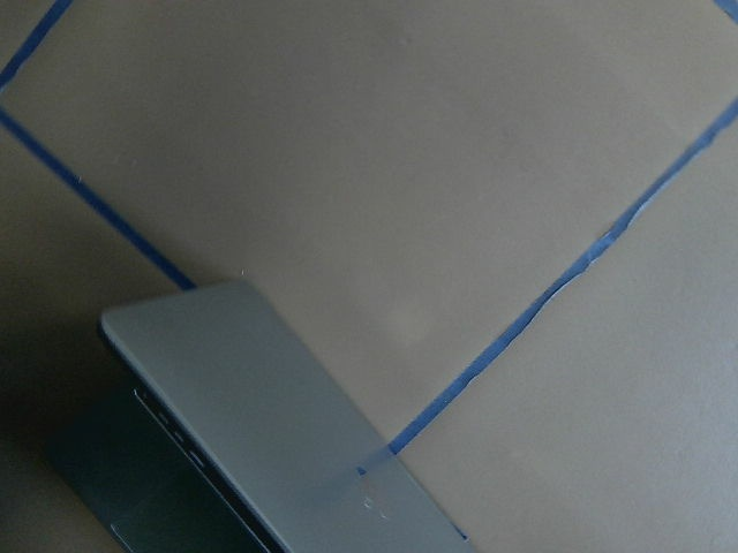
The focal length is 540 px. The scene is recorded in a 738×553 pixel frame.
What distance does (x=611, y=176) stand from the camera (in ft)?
1.219

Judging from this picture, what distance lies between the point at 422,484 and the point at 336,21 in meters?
0.343

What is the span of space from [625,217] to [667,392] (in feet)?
0.427

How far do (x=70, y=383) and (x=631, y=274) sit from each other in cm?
42.7

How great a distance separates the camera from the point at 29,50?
0.391 m

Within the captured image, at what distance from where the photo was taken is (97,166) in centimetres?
39.8

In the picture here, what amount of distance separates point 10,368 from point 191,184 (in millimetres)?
207

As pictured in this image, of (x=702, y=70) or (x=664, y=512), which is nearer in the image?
(x=702, y=70)

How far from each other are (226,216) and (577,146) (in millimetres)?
254

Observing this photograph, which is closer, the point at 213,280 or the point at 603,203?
the point at 603,203

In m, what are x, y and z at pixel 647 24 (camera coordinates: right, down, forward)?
(0.187, -0.172, 0.359)

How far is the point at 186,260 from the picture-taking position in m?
0.401

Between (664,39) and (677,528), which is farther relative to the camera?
(677,528)

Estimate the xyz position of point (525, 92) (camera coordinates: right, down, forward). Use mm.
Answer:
(107, -129, 370)

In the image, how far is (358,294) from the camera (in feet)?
1.294

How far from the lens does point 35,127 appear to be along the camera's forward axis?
39.8cm

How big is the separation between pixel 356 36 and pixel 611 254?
0.235 metres

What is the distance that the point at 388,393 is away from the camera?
401mm

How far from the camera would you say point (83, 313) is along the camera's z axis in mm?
411

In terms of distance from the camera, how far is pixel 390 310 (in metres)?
0.394

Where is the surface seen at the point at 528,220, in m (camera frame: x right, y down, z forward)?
(0.112, -0.042, 0.379)
